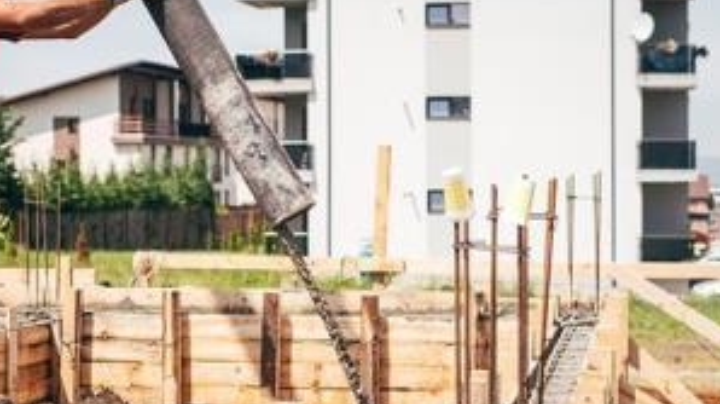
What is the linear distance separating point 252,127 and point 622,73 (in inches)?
1094

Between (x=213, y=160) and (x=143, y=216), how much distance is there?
13433 mm

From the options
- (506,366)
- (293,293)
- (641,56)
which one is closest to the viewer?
(506,366)

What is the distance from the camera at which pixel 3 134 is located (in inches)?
1719

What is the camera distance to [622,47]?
3427 cm

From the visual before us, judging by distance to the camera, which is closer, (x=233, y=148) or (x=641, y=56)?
(x=233, y=148)

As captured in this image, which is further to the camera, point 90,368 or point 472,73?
point 472,73

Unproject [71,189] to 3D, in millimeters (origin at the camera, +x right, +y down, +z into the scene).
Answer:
(-9113, -381, 42855)

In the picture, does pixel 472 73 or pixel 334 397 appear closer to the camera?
pixel 334 397

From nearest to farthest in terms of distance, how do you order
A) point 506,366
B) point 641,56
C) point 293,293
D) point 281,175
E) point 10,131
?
point 281,175, point 506,366, point 293,293, point 641,56, point 10,131

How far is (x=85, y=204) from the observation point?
143 ft

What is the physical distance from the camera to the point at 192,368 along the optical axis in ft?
35.5

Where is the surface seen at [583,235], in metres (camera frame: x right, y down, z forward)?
(5.63, 0.85, 34.65)

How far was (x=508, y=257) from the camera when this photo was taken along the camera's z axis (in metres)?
24.0

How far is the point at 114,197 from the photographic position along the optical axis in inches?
1788

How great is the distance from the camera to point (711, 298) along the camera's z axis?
2672cm

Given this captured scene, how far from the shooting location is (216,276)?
27364mm

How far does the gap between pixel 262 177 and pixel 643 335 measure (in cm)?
1537

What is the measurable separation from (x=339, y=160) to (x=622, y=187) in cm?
735

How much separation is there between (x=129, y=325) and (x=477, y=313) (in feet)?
9.09

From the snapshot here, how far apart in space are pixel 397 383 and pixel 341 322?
0.69 metres

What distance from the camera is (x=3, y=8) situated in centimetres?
457

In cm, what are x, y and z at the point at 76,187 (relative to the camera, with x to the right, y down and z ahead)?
(-903, -46, 4320)
